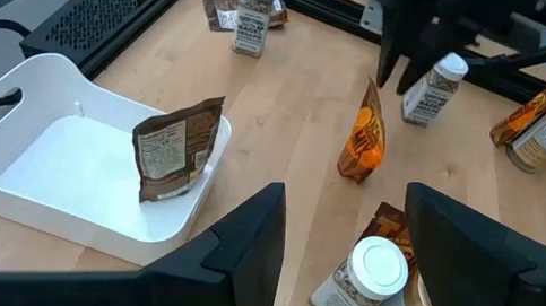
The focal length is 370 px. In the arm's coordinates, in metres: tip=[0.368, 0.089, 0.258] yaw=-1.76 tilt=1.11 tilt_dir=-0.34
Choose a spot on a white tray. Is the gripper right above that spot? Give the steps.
White tray: pixel (15, 92)
Where the gripper would land: below the picture
Offset right in the picture: about -0.237 m
Offset up in the picture: about 0.195 m
Picture right, in the arm's axes = (cos(yaw), sin(yaw)) = (cos(-1.76), sin(-1.76)) = (-0.188, -0.982)
Picture up, in the arm's axes = (-sin(yaw), cos(yaw)) = (0.982, -0.188)
Move = offset right * picture right + offset up * picture up = -0.237 * (-0.188, -0.982) + 0.195 * (0.982, -0.188) = (0.236, 0.196) m
New position = tip + move = (0.368, 0.089) + (0.236, 0.196) = (0.604, 0.285) m
Length of the move = sqrt(0.236^2 + 0.196^2) = 0.307 m
Lined up (within 0.02 m)? 0.307 >= 0.02, so no
